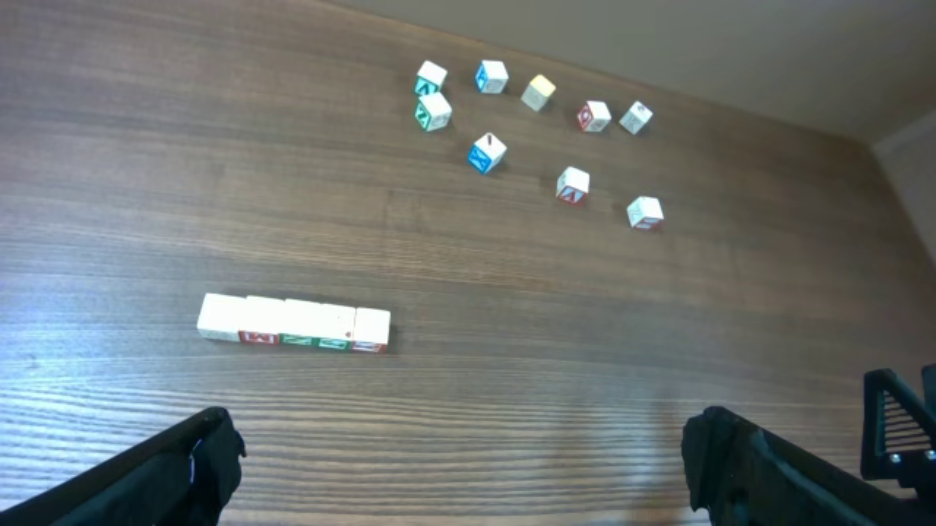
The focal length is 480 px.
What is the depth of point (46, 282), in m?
0.373
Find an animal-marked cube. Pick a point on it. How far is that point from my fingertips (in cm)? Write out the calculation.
Where the fingertips would meet: pixel (464, 432), depth ≈ 9.5 cm
Animal-marked cube: pixel (489, 151), depth ≈ 54.7 cm
Ahead = object depth - fingertip depth = 54.7 - 9.5 = 45.2 cm
Right of the fingertips ≈ 2.4 cm
Down from the fingertips ≈ -16.4 cm
Total distance = √(ahead² + right² + down²) = √(45.2² + 2.4² + (-16.4)²) = 48.1 cm
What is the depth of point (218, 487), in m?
0.089
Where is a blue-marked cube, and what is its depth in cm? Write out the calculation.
Position in the image: (433, 110)
Edge pixels: (416, 119), (448, 103)
Size in pixels = √((448 - 416)² + (119 - 103)²) = 36 px
Physical size ≈ 4.1 cm
Distance from the camera = focal length · physical size / size in pixels = 480 · 4.1 / 36 = 54.7 cm
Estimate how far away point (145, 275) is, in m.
0.399
